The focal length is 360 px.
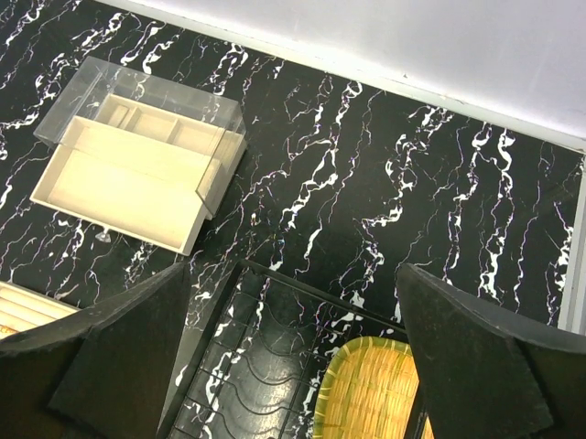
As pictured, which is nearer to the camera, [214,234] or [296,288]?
[296,288]

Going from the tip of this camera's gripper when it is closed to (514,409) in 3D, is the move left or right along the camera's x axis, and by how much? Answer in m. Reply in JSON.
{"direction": "right", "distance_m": 0.045}

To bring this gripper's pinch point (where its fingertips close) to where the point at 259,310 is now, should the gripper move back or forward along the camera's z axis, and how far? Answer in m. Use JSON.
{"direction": "forward", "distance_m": 0.337}

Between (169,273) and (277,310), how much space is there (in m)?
0.372

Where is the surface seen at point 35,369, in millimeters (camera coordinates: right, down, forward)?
(-45, 25, 61)

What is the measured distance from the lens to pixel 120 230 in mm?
464

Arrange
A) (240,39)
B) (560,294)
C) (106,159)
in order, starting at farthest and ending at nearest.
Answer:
1. (240,39)
2. (560,294)
3. (106,159)

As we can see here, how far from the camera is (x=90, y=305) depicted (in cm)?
49.1

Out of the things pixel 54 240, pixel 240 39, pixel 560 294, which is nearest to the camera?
pixel 560 294

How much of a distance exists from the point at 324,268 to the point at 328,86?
12.10 inches

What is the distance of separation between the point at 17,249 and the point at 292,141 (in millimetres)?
436

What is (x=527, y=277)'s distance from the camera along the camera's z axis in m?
0.494

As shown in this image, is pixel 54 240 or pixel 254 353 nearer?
pixel 254 353

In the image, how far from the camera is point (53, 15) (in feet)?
2.144

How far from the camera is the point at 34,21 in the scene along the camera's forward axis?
0.649 m

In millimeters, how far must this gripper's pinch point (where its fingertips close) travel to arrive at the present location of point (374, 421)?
352

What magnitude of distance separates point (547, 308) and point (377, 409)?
0.272m

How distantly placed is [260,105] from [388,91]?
21.4cm

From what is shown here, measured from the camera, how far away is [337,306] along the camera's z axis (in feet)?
1.515

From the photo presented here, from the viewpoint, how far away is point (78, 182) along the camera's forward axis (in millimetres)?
505

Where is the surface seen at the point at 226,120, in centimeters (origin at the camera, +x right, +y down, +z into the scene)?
(-9.0, -13.3, 46.3)

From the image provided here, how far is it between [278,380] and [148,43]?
598mm

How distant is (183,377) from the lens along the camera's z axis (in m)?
0.460

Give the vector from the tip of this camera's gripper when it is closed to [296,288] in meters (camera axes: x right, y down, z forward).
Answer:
(0.001, 0.069, 0.339)

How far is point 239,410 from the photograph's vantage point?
0.448m

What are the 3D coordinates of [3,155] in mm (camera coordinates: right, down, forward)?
(-467, -107, 564)
